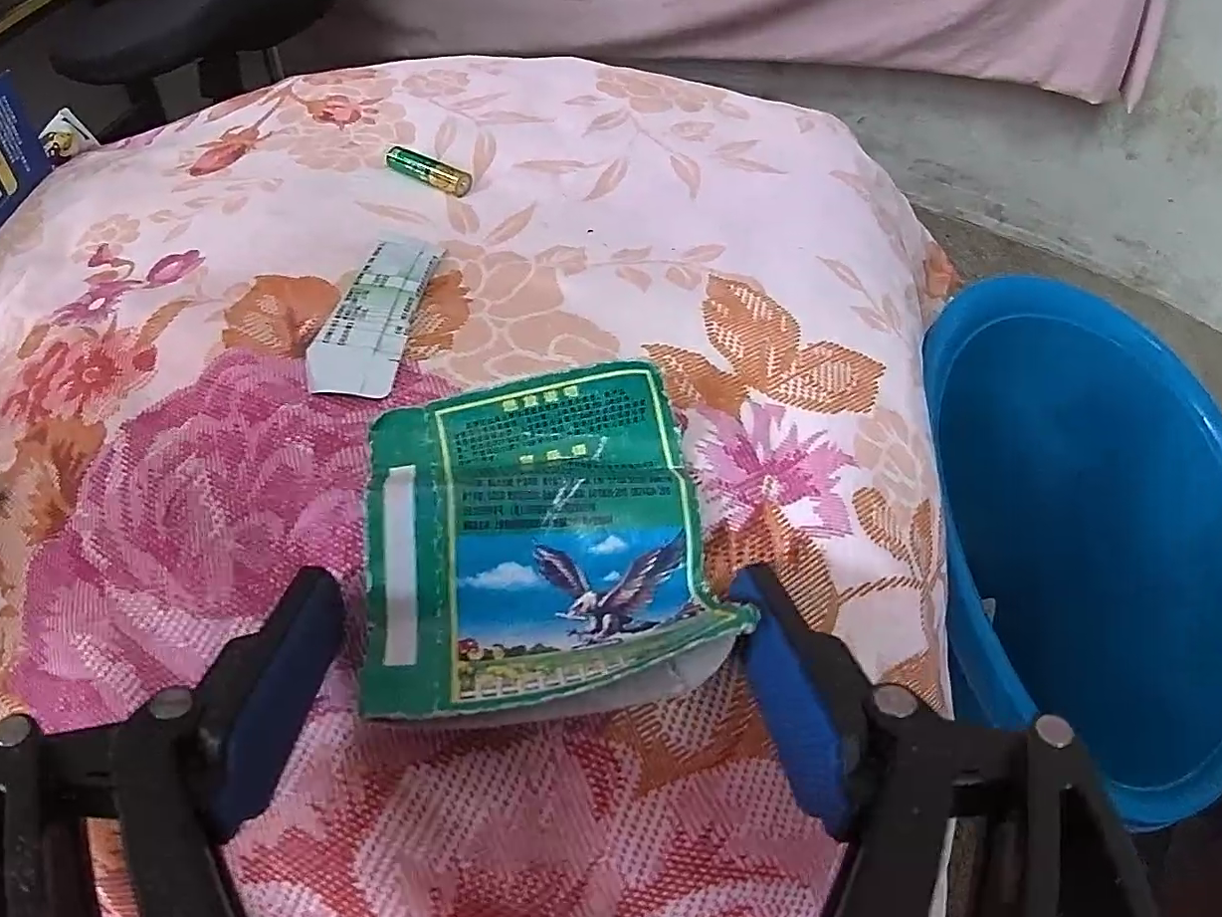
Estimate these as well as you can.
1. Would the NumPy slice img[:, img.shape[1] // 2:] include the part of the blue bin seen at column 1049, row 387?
yes
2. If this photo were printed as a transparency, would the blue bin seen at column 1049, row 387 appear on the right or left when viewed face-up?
right
